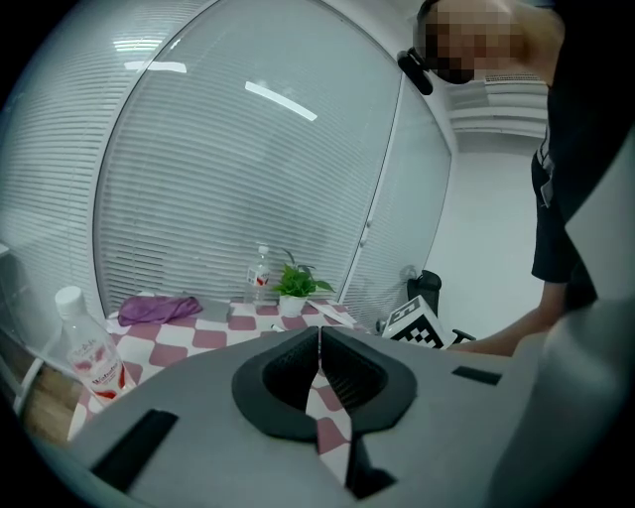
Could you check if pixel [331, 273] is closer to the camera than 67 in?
Yes
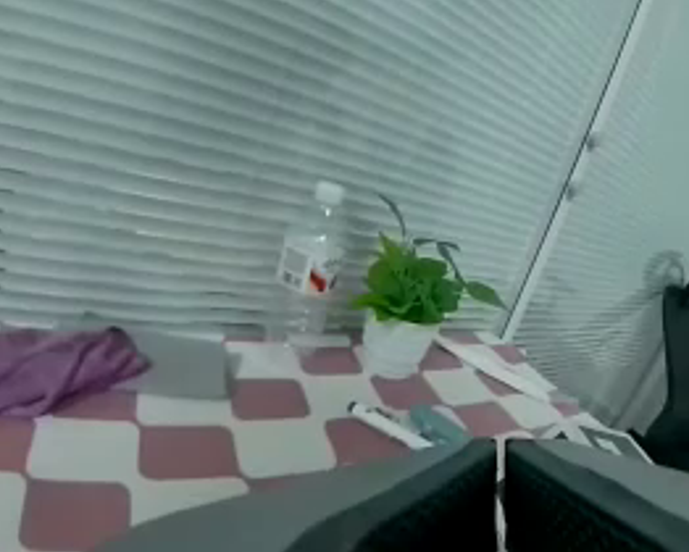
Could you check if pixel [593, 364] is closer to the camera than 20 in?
No
